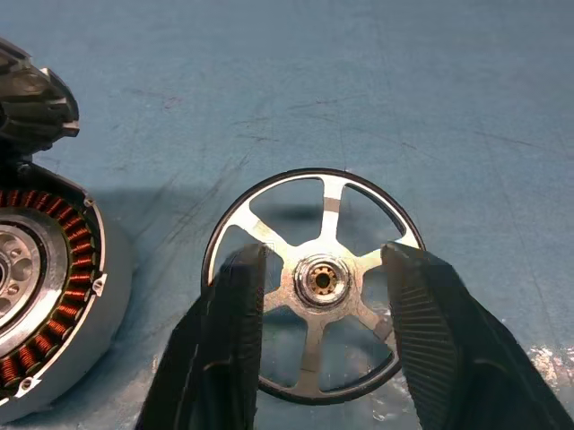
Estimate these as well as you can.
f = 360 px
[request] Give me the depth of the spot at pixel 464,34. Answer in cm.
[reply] Looks like 24.8cm.
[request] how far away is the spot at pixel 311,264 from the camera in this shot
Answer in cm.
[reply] The depth is 12.9cm.
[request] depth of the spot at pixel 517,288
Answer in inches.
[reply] It's 6.6in away.
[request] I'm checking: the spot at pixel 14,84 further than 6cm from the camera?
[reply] Yes
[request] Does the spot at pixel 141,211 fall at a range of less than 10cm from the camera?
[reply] No
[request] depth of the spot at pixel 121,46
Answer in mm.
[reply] Somewhere near 235mm.
